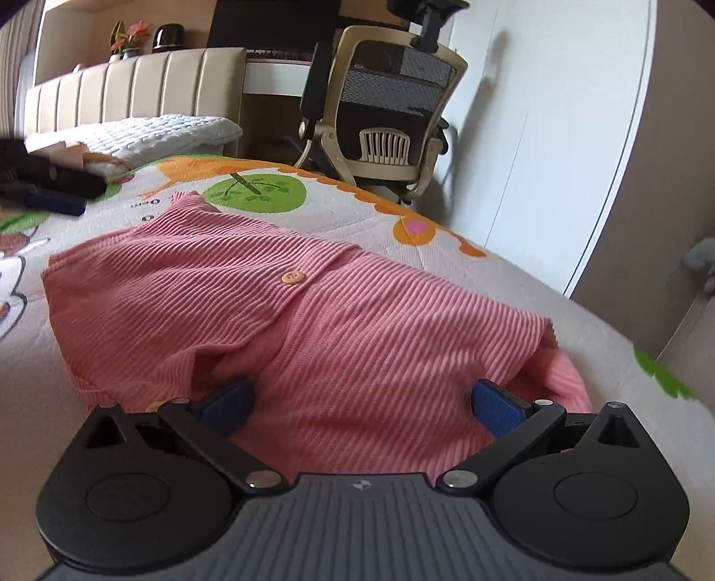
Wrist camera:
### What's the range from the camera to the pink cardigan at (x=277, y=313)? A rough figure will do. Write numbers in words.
One hundred sixty-two millimetres.

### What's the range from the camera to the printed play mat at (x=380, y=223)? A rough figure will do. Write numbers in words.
Three hundred fifty millimetres.

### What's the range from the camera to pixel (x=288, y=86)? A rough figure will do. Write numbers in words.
One thousand two hundred fifteen millimetres.

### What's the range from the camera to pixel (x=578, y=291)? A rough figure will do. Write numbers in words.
Five hundred sixty-eight millimetres.

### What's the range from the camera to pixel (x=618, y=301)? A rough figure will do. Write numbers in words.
Five hundred ninety-one millimetres.

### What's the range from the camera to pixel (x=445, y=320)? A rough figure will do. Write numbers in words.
One hundred sixty-eight millimetres.

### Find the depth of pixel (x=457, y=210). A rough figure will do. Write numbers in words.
One thousand one hundred fifty-eight millimetres.

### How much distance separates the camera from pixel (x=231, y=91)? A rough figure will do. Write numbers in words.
One thousand one hundred forty-four millimetres.

